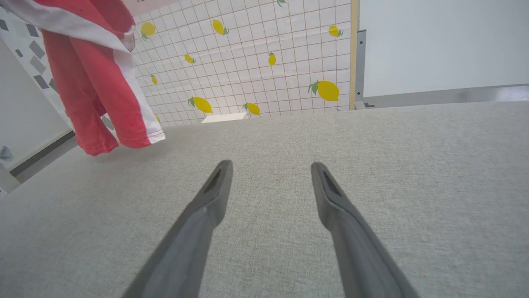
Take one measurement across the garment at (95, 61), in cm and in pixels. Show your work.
Physical size ≈ 12.9 cm
Endpoints: (56, 84), (133, 40)
Apparent size = √((133 − 56)² + (84 − 40)²) = 89 px
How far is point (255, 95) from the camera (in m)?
0.90
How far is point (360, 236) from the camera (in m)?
0.07
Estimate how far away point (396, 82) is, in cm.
89.3
